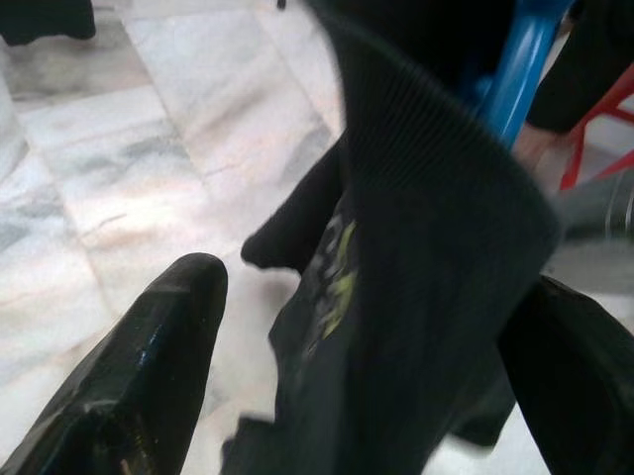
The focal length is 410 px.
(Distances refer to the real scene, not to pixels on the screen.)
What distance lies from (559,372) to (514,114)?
1.91 inches

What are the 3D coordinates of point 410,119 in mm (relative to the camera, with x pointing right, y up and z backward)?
(15, 20, -66)

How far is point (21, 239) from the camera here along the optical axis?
827 millimetres

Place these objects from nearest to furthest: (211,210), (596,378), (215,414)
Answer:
(596,378), (215,414), (211,210)

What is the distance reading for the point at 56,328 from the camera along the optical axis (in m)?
0.766

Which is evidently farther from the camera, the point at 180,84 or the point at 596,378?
the point at 180,84

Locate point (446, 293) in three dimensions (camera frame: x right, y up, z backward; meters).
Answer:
(0.023, -0.010, -0.072)

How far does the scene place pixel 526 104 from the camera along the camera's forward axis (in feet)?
0.262

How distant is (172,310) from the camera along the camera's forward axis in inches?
2.75

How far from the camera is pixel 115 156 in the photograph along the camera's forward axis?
0.909 metres

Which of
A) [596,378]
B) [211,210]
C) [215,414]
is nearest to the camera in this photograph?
[596,378]

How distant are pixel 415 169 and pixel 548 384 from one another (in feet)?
0.148

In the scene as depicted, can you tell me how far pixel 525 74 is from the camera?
7.8 cm

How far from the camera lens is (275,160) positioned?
934 mm

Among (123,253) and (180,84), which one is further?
(180,84)

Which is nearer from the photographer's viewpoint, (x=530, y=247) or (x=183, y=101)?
(x=530, y=247)

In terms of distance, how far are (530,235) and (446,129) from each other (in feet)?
0.077

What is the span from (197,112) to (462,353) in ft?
3.286

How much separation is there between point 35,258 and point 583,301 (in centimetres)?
97.2

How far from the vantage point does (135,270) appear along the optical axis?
817 millimetres

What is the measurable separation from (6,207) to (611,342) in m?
1.067

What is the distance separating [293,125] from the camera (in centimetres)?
97.1

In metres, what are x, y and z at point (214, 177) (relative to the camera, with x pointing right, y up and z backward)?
(-0.237, 0.138, -0.907)
